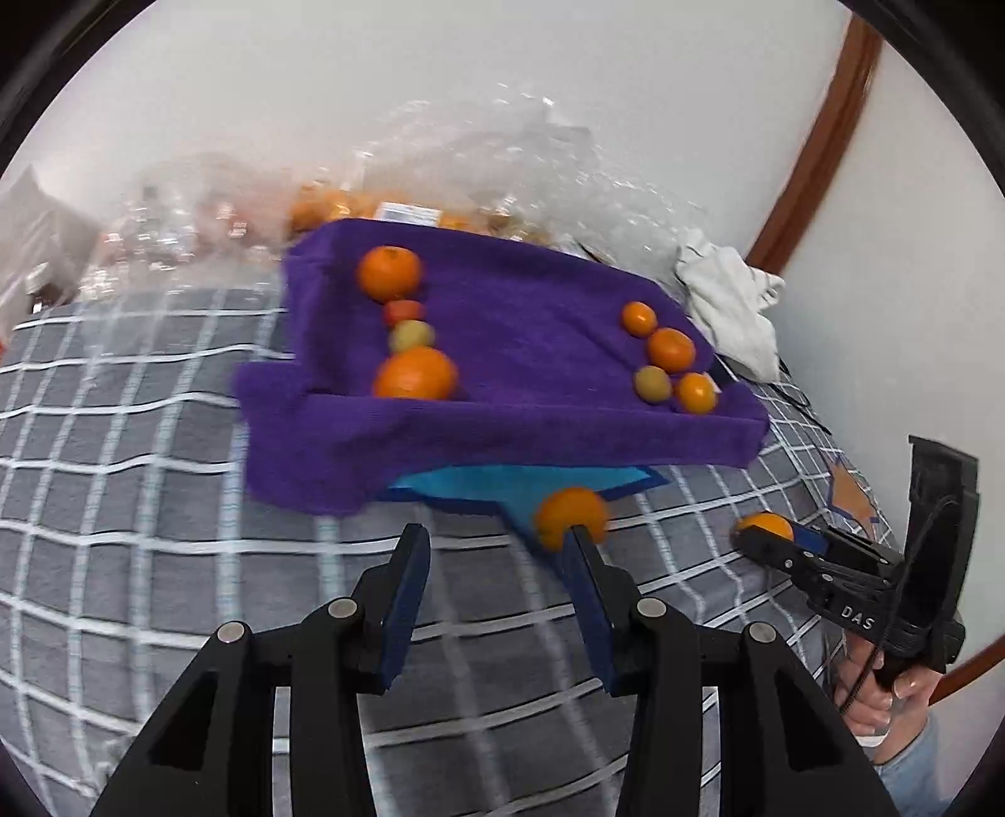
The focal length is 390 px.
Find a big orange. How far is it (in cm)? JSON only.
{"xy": [420, 372], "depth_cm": 16.7}
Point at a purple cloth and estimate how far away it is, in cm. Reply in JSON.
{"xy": [528, 322], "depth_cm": 29.0}
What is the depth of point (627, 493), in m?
0.214
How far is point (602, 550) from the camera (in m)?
0.185
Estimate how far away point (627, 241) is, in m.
0.435
